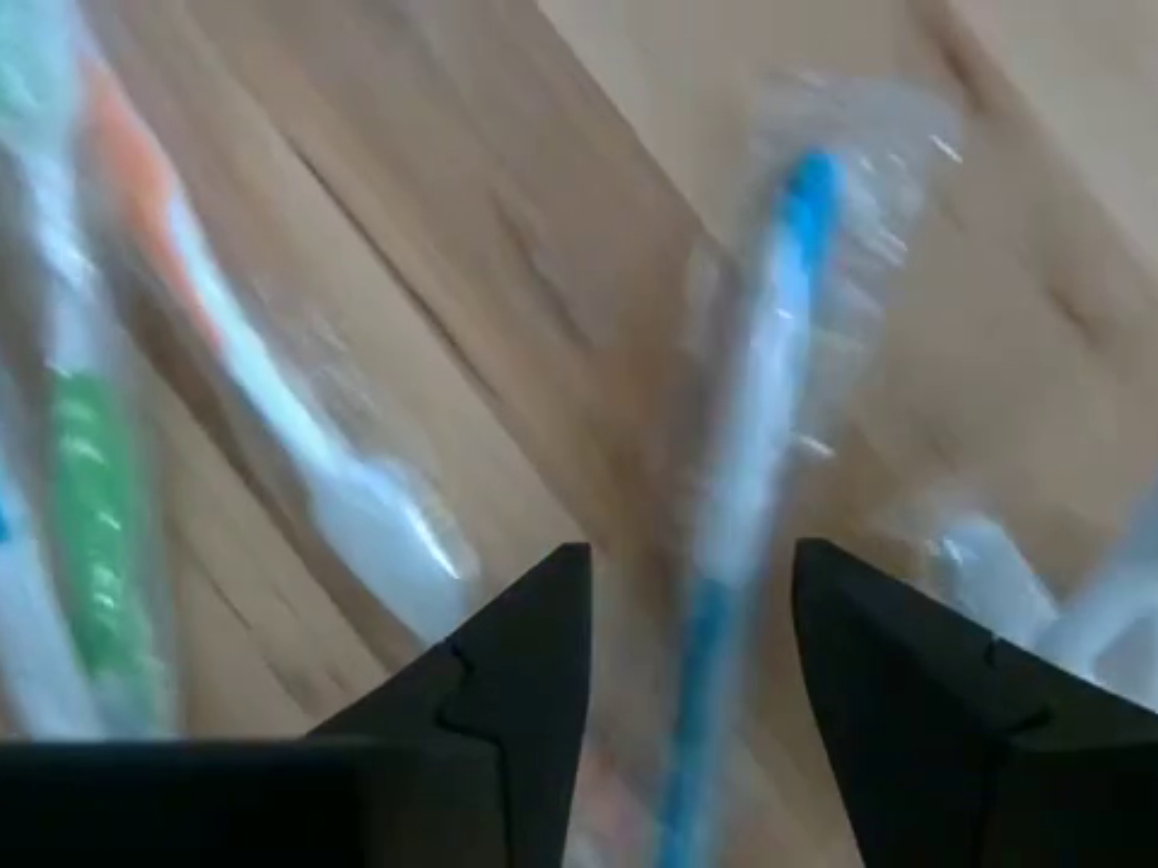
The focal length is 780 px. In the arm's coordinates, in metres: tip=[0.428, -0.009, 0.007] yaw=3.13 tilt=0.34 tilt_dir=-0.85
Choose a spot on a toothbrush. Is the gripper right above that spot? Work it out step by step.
Toothbrush: at (751, 447)
Where the gripper would land: (714, 548)
Offset right in the image ≈ 0.005 m
Offset up in the image ≈ 0.016 m
Image right, in the arm's axes = (cos(yaw), sin(yaw)) = (cos(3.13), sin(3.13)) = (-1.000, 0.012)
Image up, in the arm's axes = (-sin(yaw), cos(yaw)) = (-0.012, -1.000)
Move = offset right · image right + offset up · image up = 0.005 · (-1.000, 0.012) + 0.016 · (-0.012, -1.000) = (-0.005, -0.016) m
New position = tip + move = (0.428, -0.009) + (-0.005, -0.016) = (0.423, -0.025) m
Distance to move = √((-0.005)² + (-0.016)²) = 0.017 m
Lined up (within 0.02 m)? 0.017 < 0.02, so yes
